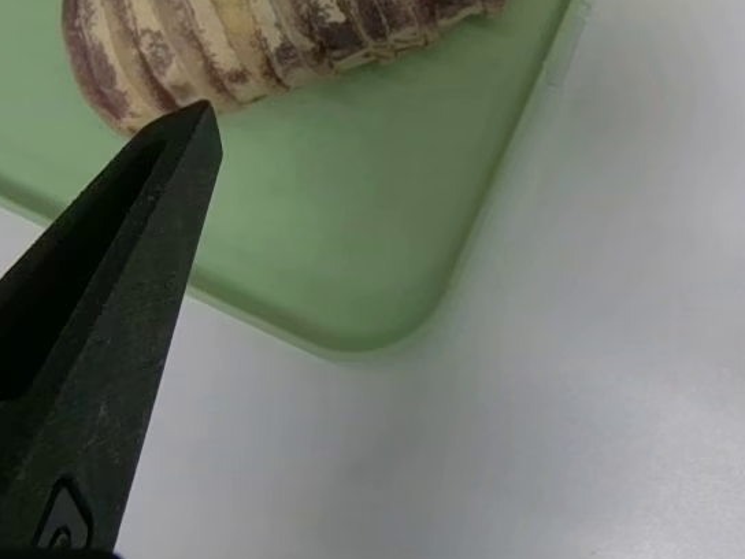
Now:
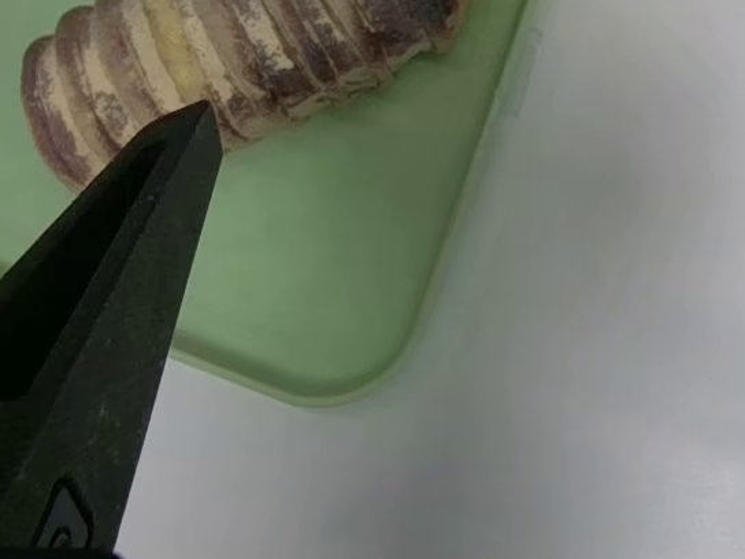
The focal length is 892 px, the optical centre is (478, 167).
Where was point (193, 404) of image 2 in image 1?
[222, 352]
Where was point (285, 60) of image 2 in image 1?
[338, 14]
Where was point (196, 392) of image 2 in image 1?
[226, 339]
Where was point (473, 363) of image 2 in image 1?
[498, 330]
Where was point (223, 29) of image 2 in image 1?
out of view
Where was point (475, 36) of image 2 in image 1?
[526, 3]
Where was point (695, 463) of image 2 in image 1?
[707, 444]
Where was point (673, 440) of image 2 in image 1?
[688, 420]
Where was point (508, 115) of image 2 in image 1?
[552, 87]
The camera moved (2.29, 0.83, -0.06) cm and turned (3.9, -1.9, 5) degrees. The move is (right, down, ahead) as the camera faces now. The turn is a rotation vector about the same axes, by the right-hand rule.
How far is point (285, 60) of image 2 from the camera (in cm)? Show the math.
Match in image 1: (338, 14)
Lens distortion: small
With the camera's turn undone = (338, 14) rotated by (-3.9, 1.9, -5) degrees = (359, 88)
Parallax in x = 359 - 285 = 74 px
Pixels from centre = 359 - 478 = -119 px
Depth = (focal length * move right - pixels from centre * move ahead) / parallax = (892 * 2.29 - (-119) * (-0.06)) / 74 = (2042.68 - 7.14) / 74 = 2035.54 / 74 = 27.5 cm
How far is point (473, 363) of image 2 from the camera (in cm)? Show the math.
Match in image 1: (498, 330)
Lens distortion: small
With the camera's turn undone = (498, 330) rotated by (-3.9, 1.9, -5) degrees = (545, 390)
Parallax in x = 545 - 473 = 72 px
Pixels from centre = 545 - 478 = 67 px
Depth = (focal length * move right - pixels from centre * move ahead) / parallax = (892 * 2.29 - 67 * (-0.06)) / 72 = (2042.68 - (-4.02)) / 72 = 2046.7 / 72 = 28.4 cm
